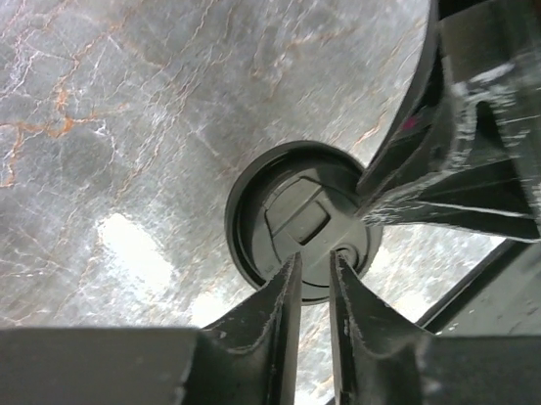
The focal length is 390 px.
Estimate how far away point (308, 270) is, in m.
0.195
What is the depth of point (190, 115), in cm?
26.5
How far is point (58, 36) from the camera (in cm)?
23.4
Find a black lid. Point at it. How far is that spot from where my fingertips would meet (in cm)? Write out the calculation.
Where the fingertips would meet: at (314, 262), depth: about 14.9 cm
Black lid: at (292, 203), depth: about 18.1 cm
Forward = object depth - fingertip depth = 18.1 - 14.9 = 3.2 cm
Right of the fingertips: about -1.1 cm
Down from the fingertips: about -2.4 cm
Straight-line distance = sqrt(forward^2 + right^2 + down^2) = sqrt(3.2^2 + (-1.1)^2 + (-2.4)^2) = 4.1 cm
